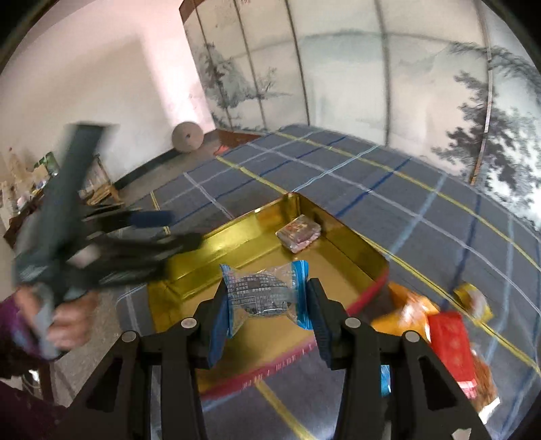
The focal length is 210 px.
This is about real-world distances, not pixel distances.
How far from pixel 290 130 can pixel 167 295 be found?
0.623 m

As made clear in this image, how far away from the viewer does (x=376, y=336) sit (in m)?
0.062

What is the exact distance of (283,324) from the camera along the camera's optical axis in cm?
20.8

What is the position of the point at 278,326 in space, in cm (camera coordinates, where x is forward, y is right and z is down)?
(20.7, 0.9, 10.4)

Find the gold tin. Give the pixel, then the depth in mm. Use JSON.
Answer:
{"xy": [352, 243], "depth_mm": 229}

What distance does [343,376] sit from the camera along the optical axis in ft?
0.500

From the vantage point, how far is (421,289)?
0.195m

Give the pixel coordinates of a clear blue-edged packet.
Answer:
[267, 294]

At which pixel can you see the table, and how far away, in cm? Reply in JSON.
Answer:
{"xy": [423, 210], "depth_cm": 28.7}

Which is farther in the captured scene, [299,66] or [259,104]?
[259,104]

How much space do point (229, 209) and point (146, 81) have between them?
2887mm

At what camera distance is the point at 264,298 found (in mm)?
109

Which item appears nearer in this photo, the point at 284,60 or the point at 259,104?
the point at 284,60

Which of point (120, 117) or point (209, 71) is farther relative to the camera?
point (120, 117)

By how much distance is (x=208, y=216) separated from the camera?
0.372 meters

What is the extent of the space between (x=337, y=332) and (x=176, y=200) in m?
0.455

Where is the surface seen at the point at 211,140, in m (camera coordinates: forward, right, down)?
(2.839, -0.879, -1.329)

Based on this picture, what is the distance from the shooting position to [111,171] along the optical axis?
223.1cm

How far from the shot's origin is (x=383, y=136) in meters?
0.868

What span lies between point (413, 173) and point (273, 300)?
0.442 meters
